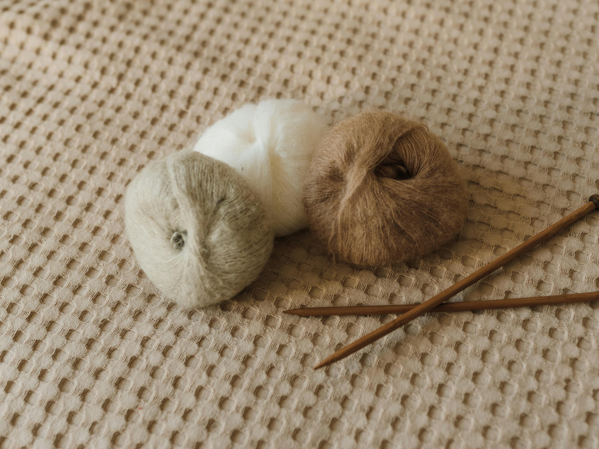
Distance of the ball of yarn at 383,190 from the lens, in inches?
14.8
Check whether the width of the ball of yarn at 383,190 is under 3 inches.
no
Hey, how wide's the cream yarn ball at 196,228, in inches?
3.5
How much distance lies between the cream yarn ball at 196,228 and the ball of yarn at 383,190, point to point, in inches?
4.3
